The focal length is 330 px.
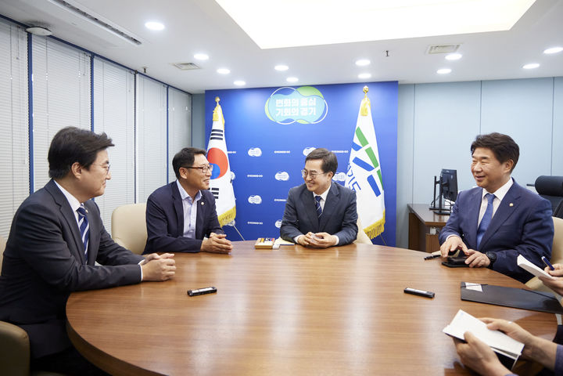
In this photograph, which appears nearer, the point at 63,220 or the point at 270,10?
the point at 63,220

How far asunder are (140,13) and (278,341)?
10.2 ft

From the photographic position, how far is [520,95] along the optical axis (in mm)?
5230

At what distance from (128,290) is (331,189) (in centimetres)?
179

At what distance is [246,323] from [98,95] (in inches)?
164

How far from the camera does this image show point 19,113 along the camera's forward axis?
335 cm

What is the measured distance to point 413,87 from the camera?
556 centimetres

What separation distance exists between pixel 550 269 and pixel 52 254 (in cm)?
219

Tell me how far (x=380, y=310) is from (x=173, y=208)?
173cm

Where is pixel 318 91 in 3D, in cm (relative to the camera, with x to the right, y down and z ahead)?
(62, -161, 558)

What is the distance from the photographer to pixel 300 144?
18.6 feet

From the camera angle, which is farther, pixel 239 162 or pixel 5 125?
pixel 239 162

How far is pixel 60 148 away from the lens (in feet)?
4.97

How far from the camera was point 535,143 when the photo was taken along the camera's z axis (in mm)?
5219

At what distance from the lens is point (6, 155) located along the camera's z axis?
3244 mm

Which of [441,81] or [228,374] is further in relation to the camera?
[441,81]

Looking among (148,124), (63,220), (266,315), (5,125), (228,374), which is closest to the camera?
(228,374)

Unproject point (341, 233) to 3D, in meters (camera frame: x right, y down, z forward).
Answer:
(0.45, 0.34, 2.54)

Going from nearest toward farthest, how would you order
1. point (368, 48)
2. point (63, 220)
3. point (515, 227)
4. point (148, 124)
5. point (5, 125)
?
point (63, 220) < point (515, 227) < point (5, 125) < point (368, 48) < point (148, 124)

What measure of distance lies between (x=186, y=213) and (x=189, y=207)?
5cm

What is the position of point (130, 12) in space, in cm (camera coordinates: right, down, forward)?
(-135, -156, 300)

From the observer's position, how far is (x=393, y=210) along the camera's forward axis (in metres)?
5.48

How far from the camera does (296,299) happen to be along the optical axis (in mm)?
1342
